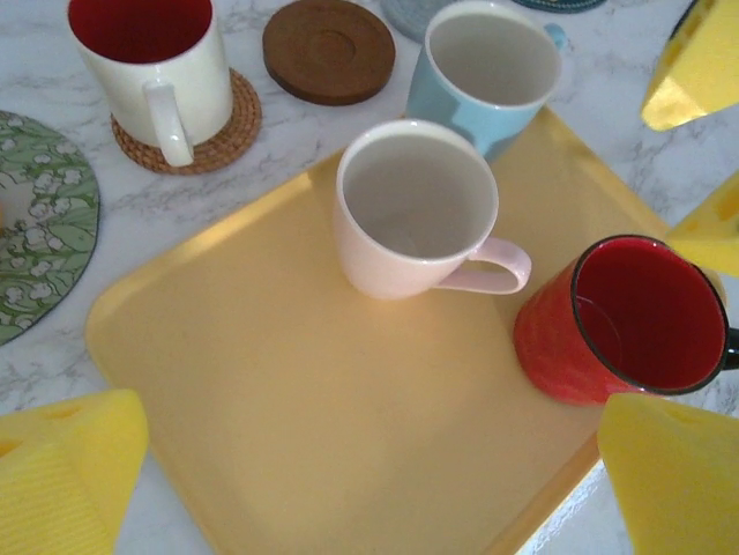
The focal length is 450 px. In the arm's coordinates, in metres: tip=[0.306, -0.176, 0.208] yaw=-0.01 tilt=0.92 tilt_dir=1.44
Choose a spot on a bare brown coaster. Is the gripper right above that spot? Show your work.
Bare brown coaster: pixel (329, 49)
Where the gripper would land: (325, 445)
Error right in the picture ≈ -0.012 m
Error up in the picture ≈ 0.307 m
Picture right, in the arm's axes = (cos(yaw), sin(yaw)) = (cos(-0.01), sin(-0.01)) = (1.000, -0.010)
Picture up, in the arm's axes = (-sin(yaw), cos(yaw)) = (0.010, 1.000)
Move = error right * picture right + error up * picture up = -0.012 * (1.000, -0.010) + 0.307 * (0.010, 1.000) = (-0.009, 0.307) m
Target = tip + move = (0.306, -0.176) + (-0.009, 0.307) = (0.297, 0.131) m
Length of the move = sqrt((-0.009)^2 + 0.307^2) = 0.307 m
Lined up (within 0.02 m)? 0.307 >= 0.02, so no
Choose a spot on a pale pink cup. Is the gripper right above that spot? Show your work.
Pale pink cup: pixel (416, 208)
Where the gripper would land: (325, 445)
Error right in the picture ≈ 0.051 m
Error up in the picture ≈ 0.144 m
Picture right, in the arm's axes = (cos(yaw), sin(yaw)) = (cos(-0.01), sin(-0.01)) = (1.000, -0.010)
Picture up, in the arm's axes = (-sin(yaw), cos(yaw)) = (0.010, 1.000)
Move = error right * picture right + error up * picture up = 0.051 * (1.000, -0.010) + 0.144 * (0.010, 1.000) = (0.052, 0.143) m
Target = tip + move = (0.306, -0.176) + (0.052, 0.143) = (0.358, -0.033) m
Length of the move = sqrt(0.052^2 + 0.143^2) = 0.152 m
Lined up (within 0.02 m)? 0.152 >= 0.02, so no
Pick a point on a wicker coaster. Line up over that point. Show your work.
Wicker coaster: pixel (237, 116)
Where the gripper would land: (325, 445)
Error right in the picture ≈ -0.077 m
Error up in the picture ≈ 0.230 m
Picture right, in the arm's axes = (cos(yaw), sin(yaw)) = (cos(-0.01), sin(-0.01)) = (1.000, -0.010)
Picture up, in the arm's axes = (-sin(yaw), cos(yaw)) = (0.010, 1.000)
Move = error right * picture right + error up * picture up = -0.077 * (1.000, -0.010) + 0.230 * (0.010, 1.000) = (-0.075, 0.231) m
Target = tip + move = (0.306, -0.176) + (-0.075, 0.231) = (0.231, 0.055) m
Length of the move = sqrt((-0.075)^2 + 0.231^2) = 0.243 m
Lined up before moving (within 0.02 m)? 0.243 >= 0.02, so no
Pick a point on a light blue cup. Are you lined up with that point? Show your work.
Light blue cup: pixel (491, 69)
Where the gripper would land: (325, 445)
Error right in the picture ≈ 0.099 m
Error up in the picture ≈ 0.240 m
Picture right, in the arm's axes = (cos(yaw), sin(yaw)) = (cos(-0.01), sin(-0.01)) = (1.000, -0.010)
Picture up, in the arm's axes = (-sin(yaw), cos(yaw)) = (0.010, 1.000)
Move = error right * picture right + error up * picture up = 0.099 * (1.000, -0.010) + 0.240 * (0.010, 1.000) = (0.101, 0.239) m
Target = tip + move = (0.306, -0.176) + (0.101, 0.239) = (0.407, 0.063) m
Length of the move = sqrt(0.101^2 + 0.239^2) = 0.259 m
Lined up (within 0.02 m)? 0.259 >= 0.02, so no
